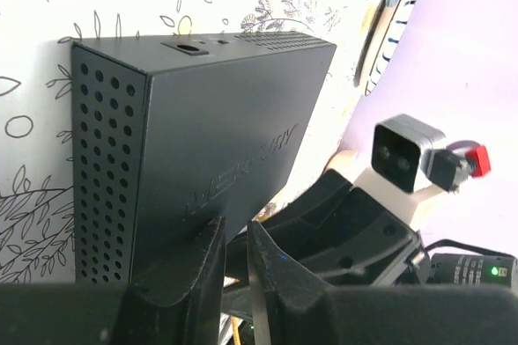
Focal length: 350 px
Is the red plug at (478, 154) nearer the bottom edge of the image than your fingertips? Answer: No.
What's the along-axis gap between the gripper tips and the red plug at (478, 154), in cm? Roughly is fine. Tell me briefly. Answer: Still 7 cm.
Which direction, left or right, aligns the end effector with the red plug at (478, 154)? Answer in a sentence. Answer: The answer is right.
